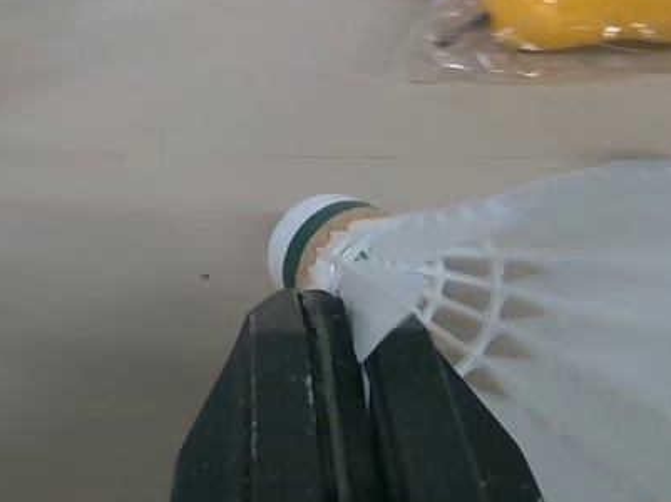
[request] What is the depth value of the shuttlecock @ x=529, y=298?
[reply] Estimated at 0.111 meters.
[request] When you look at this photo, can you tell me which of the two, the spot at pixel x=310, y=380 or the spot at pixel x=328, y=141, is positioned farther away from the camera that took it?
[reply] The spot at pixel x=328, y=141 is more distant.
[request] Compared with the spot at pixel x=347, y=228, is the spot at pixel x=512, y=56 closer to the camera? Answer yes or no.
[reply] no
[request] What's the distance from my viewpoint to the spot at pixel x=194, y=435?
[reply] The spot at pixel x=194, y=435 sits about 0.065 meters away.
[request] Of the spot at pixel x=307, y=373 and the spot at pixel x=322, y=156, which is a longer way from the camera?
[reply] My answer is the spot at pixel x=322, y=156.
[request] how far between the spot at pixel x=194, y=435 and the shuttlecock @ x=529, y=298
[reply] About 0.066 meters, straight-line.
[request] Estimate the distance that separates the spot at pixel x=310, y=380 and the spot at pixel x=307, y=373.
[reply] Looks like 0.001 meters.
[request] Straight-line distance, the spot at pixel x=512, y=56 to the spot at pixel x=347, y=228?
[reply] Best guess: 0.102 meters.
